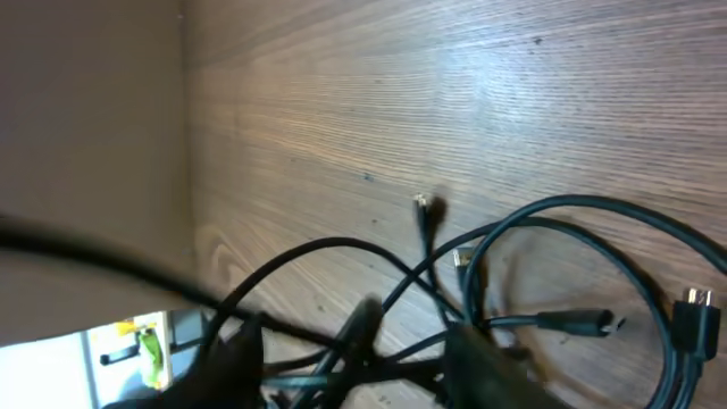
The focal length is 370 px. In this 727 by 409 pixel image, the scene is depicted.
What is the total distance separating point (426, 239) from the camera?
0.28m

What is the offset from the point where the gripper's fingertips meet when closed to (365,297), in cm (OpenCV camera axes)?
(0.5, 5.4, 25.7)

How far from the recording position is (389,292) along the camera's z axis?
0.33 metres

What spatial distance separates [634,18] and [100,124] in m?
0.76

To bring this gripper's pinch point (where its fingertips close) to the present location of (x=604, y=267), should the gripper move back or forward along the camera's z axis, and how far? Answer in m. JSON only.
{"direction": "forward", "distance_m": 0.096}

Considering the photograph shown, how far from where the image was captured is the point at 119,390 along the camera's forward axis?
2.22 meters

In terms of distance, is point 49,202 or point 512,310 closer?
point 512,310

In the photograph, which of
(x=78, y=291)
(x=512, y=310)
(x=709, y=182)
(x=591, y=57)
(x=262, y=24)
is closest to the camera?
(x=709, y=182)

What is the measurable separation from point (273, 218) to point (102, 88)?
432 mm

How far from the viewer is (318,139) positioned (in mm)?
381

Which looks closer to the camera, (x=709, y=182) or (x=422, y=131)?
(x=709, y=182)

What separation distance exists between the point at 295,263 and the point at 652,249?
14.07 inches

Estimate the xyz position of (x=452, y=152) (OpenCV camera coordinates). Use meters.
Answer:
(0.064, -0.035, 0.255)

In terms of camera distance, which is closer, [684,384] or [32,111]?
[684,384]

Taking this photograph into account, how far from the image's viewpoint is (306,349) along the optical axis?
468 mm

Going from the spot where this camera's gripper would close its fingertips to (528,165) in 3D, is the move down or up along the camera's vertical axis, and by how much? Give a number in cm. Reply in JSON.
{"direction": "up", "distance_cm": 5.7}

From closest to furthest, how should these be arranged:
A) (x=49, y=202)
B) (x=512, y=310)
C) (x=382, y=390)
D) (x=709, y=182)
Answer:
(x=709, y=182), (x=512, y=310), (x=382, y=390), (x=49, y=202)

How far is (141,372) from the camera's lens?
81.38 inches

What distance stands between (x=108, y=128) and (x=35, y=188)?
0.496 ft

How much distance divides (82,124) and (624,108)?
2.530 feet

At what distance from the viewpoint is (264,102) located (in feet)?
1.52

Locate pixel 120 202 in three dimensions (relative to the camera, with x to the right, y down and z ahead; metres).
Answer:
(-0.458, -0.002, 0.701)

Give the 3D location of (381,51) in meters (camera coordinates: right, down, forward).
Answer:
(0.017, -0.123, 0.296)

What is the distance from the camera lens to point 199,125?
2.223 ft

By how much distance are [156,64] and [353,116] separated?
0.54 meters

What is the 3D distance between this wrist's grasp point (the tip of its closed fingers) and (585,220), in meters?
0.16

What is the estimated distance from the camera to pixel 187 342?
2264mm
